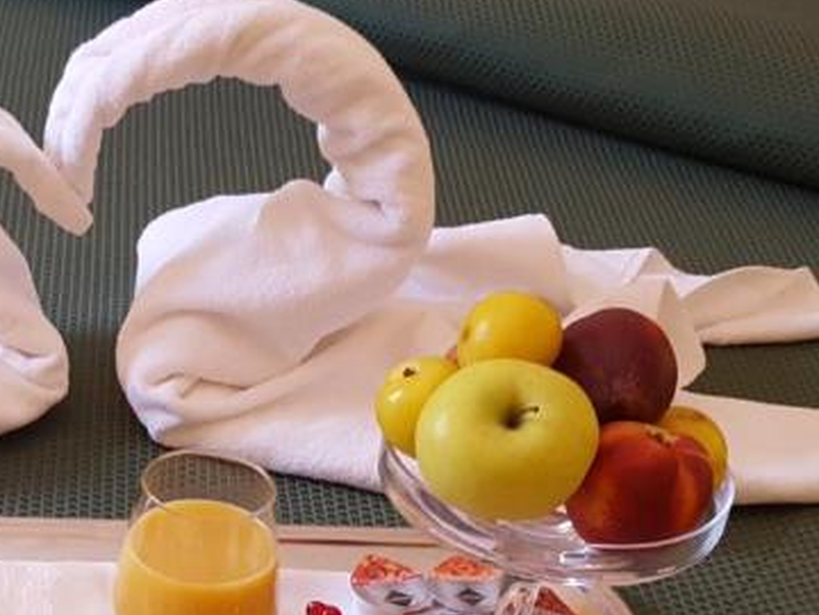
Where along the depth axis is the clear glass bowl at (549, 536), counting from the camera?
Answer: Somewhere near 97.7 cm.
